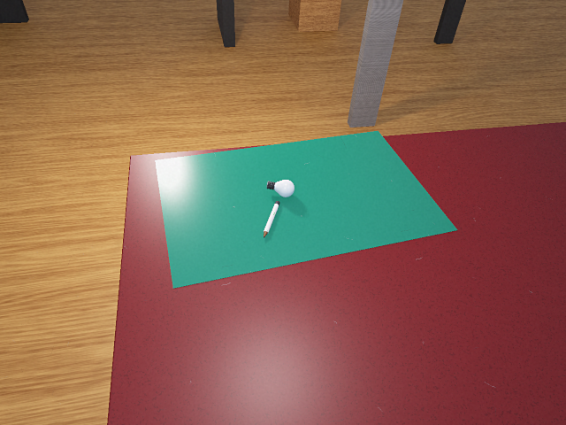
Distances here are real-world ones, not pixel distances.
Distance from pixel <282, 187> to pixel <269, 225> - 9.2 centimeters
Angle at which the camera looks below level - 44°
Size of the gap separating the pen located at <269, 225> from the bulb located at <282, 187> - 1.5 centimeters
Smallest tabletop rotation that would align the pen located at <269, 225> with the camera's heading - 12°
